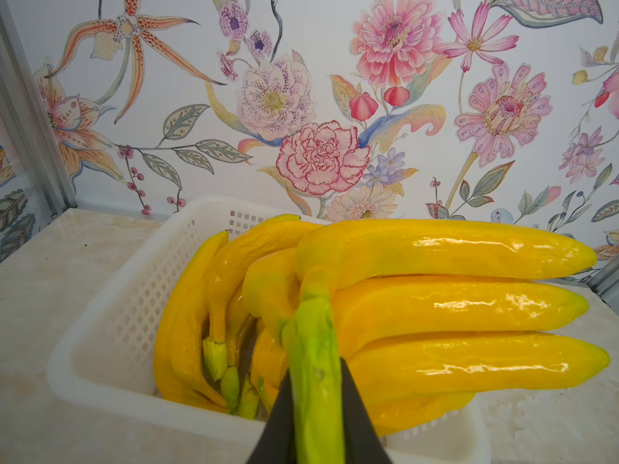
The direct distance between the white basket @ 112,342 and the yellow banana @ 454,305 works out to 271mm.
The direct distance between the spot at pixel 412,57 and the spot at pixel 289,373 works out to 419mm.
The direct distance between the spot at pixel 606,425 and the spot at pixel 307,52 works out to 637mm.
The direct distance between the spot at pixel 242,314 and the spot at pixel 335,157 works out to 286mm.
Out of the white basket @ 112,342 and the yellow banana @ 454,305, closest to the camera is the yellow banana.
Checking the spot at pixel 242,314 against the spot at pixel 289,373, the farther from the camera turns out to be the spot at pixel 242,314.
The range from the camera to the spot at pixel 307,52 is 357mm.
